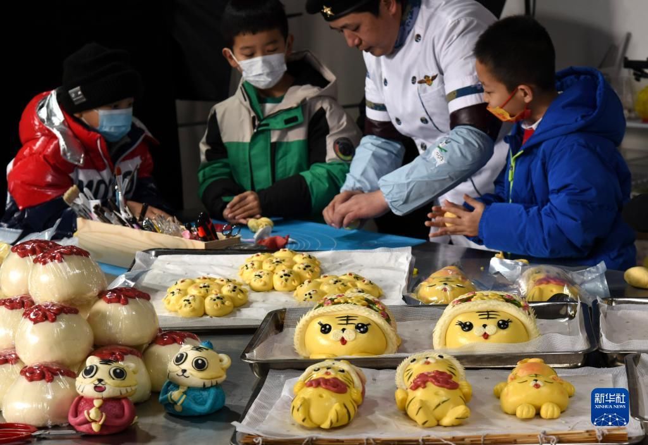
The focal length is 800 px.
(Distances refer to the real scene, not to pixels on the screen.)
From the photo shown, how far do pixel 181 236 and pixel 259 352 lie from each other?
0.93m

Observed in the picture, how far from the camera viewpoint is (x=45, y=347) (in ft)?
3.77

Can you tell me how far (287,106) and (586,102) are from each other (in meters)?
1.21

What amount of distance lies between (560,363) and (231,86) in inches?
133

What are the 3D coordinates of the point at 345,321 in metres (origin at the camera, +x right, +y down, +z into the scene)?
(0.03, 0.16, 1.31)

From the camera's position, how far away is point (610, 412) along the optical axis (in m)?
1.02

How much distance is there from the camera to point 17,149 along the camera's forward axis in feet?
11.3

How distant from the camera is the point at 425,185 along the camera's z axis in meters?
2.36

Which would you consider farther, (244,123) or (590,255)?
(244,123)

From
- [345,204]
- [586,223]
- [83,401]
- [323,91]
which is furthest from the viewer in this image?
[323,91]

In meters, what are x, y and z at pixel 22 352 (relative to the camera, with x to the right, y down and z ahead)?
(-0.44, 0.19, 1.17)

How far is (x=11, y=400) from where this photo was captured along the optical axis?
1.14 meters

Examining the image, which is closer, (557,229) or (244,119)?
(557,229)

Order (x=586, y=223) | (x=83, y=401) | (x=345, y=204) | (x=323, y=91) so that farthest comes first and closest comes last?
1. (x=323, y=91)
2. (x=345, y=204)
3. (x=586, y=223)
4. (x=83, y=401)

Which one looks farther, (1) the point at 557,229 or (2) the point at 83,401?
(1) the point at 557,229

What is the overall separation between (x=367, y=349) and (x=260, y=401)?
0.22m

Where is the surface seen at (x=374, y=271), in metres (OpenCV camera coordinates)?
(0.12, 0.12, 1.95)

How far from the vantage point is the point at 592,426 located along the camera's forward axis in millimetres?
1019

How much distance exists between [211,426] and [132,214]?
1.28 metres

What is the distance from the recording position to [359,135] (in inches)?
121

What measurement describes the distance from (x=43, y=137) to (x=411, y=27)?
4.01 ft

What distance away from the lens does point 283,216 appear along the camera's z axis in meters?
2.80

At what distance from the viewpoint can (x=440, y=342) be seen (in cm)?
133
